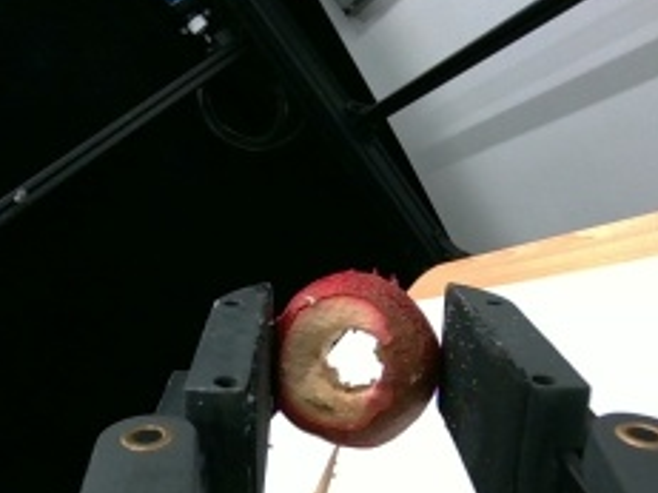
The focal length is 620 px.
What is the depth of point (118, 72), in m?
1.459
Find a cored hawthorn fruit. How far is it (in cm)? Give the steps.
Pixel: (354, 414)
Opposite edges: (358, 272), (358, 445)
Apparent size = 445 − 272 = 173 px
Actual size ≈ 2.5 cm
Depth = focal length × actual size / apparent size = 620 × 2.5 / 173 = 9.0 cm
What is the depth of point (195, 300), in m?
1.521
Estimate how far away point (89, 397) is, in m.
1.361
